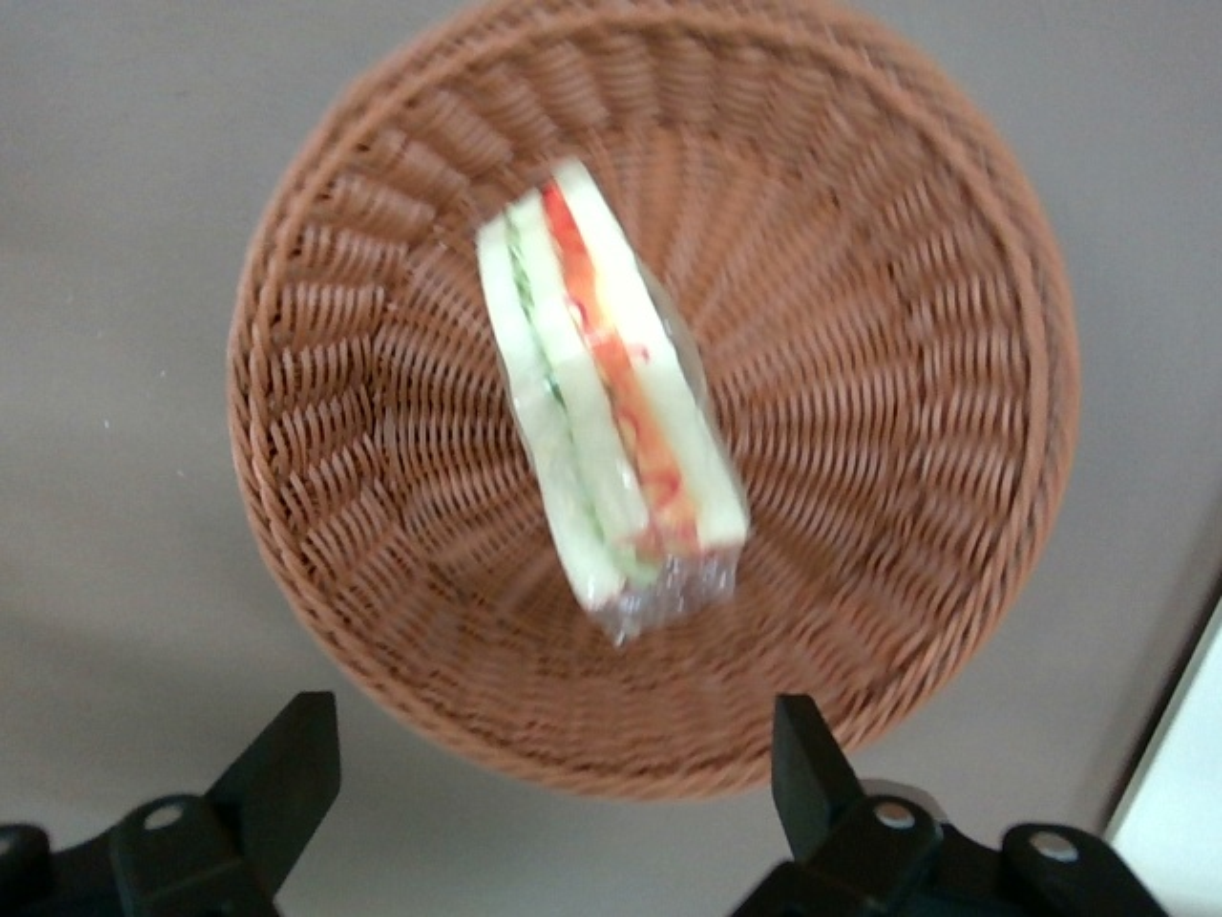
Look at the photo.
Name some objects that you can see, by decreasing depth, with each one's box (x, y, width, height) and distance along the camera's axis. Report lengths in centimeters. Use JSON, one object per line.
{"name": "brown wicker basket", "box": [229, 0, 850, 799], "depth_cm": 27.7}
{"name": "wrapped sandwich", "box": [477, 162, 271, 478], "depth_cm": 18.7}

